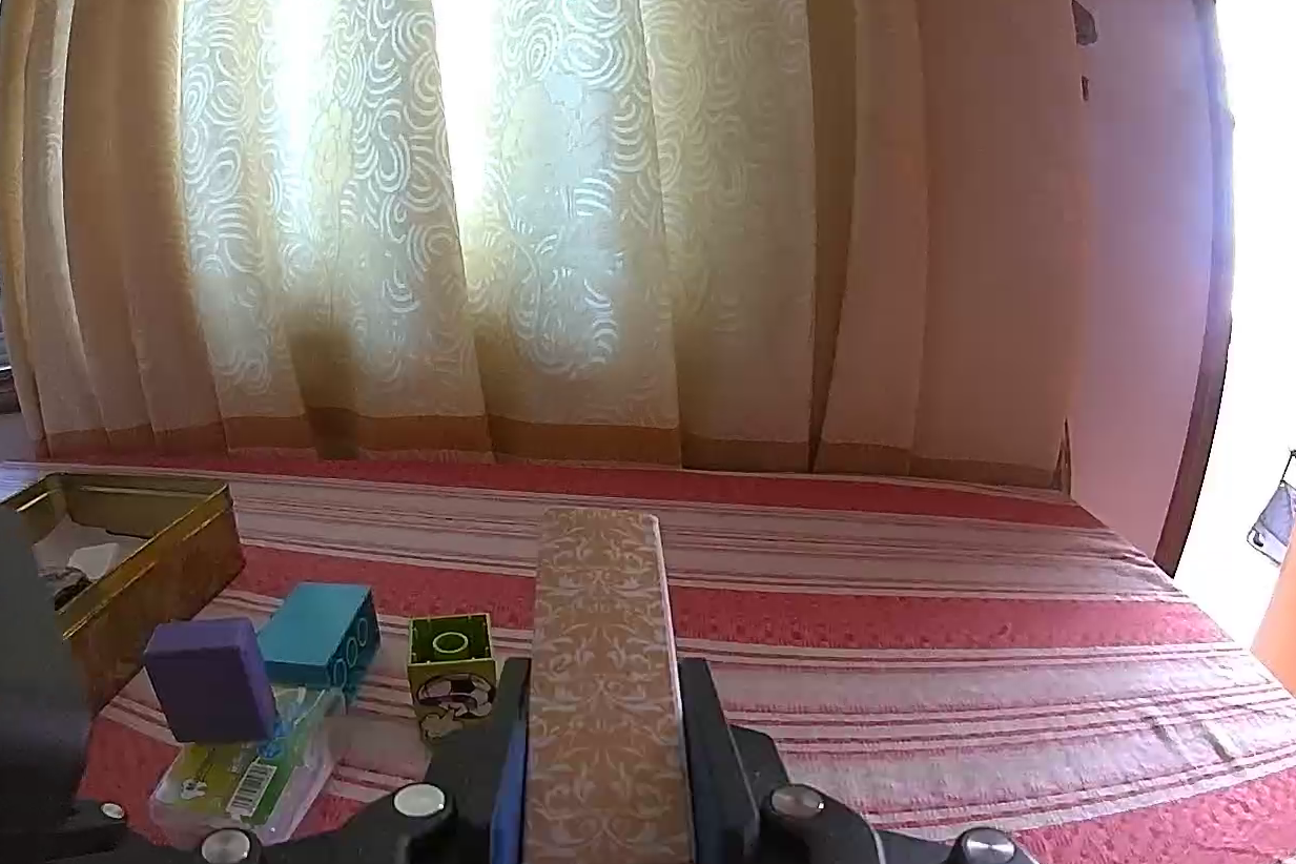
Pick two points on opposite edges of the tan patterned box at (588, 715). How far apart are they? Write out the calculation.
Actual size ≈ 2.4 cm
Edge pixels: (529, 714), (681, 719)
Apparent size = √((681 − 529)² + (719 − 714)²) = 152 px
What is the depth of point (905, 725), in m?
0.24
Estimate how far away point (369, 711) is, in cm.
24.7
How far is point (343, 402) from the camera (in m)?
0.52
